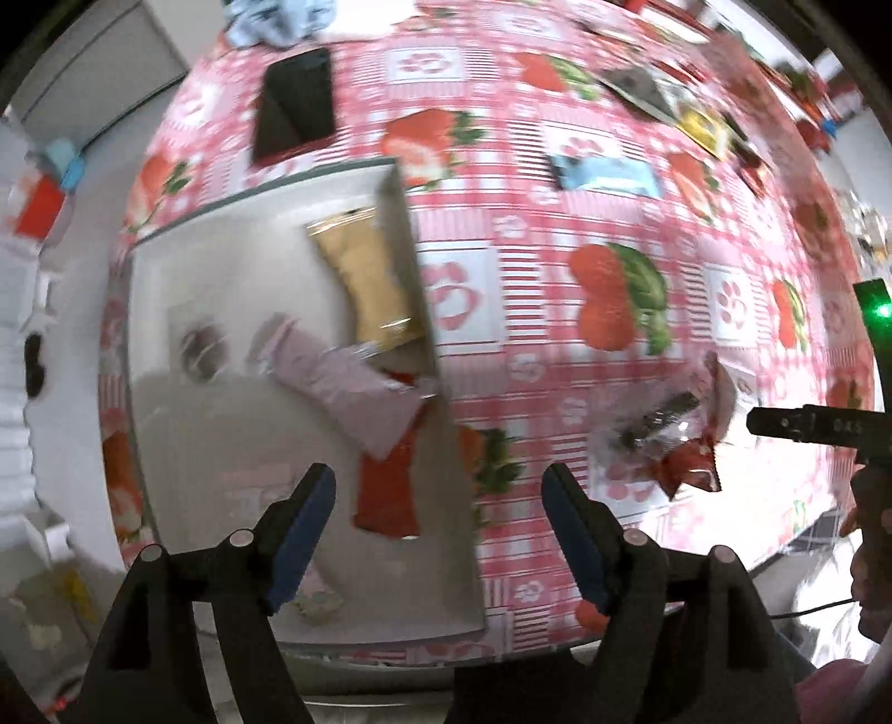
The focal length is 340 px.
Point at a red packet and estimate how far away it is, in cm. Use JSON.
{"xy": [388, 490], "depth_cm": 17.9}
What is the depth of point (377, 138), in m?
0.21
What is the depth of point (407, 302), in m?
0.18
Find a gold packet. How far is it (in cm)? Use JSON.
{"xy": [371, 284], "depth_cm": 18.2}
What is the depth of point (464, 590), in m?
0.18
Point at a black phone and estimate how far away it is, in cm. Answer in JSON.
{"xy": [296, 103], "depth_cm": 20.2}
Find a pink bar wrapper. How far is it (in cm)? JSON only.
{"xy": [346, 390], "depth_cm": 18.4}
